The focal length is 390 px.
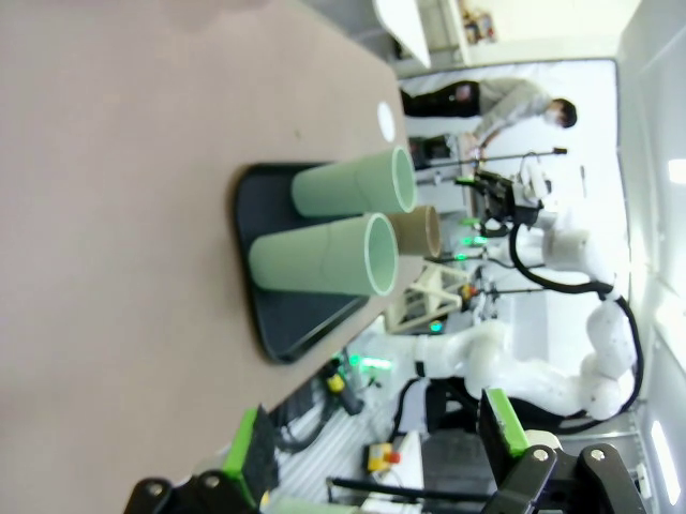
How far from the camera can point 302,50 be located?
58.1 cm

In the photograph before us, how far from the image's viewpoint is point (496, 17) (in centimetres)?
269.3

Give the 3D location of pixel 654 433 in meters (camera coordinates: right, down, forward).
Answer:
(3.886, 2.135, 3.414)

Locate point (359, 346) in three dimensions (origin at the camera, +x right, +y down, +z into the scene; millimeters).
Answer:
(40, 225, 1035)

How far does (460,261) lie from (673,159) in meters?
2.451

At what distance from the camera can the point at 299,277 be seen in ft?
1.403

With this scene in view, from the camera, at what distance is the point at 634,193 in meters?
3.216

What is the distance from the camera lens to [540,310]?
2.208 meters

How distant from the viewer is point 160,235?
344mm

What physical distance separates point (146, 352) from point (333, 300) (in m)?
0.359

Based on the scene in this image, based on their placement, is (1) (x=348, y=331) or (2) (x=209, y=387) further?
(1) (x=348, y=331)

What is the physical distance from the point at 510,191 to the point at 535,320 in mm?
1789

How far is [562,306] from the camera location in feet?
7.134

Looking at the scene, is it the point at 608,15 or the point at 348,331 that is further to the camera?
the point at 608,15

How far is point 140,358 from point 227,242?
0.168m

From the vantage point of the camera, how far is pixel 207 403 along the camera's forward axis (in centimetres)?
38.4

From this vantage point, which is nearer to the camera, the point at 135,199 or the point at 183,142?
the point at 135,199

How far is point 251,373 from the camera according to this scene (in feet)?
1.483

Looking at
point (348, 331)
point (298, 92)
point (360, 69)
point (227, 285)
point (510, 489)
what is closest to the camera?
point (510, 489)

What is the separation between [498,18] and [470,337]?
306.9 centimetres

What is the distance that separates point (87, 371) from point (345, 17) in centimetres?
259.5

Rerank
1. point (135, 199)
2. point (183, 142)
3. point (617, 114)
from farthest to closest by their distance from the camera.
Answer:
point (617, 114)
point (183, 142)
point (135, 199)

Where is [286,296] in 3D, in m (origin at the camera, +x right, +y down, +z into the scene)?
(-0.078, 0.045, 0.522)
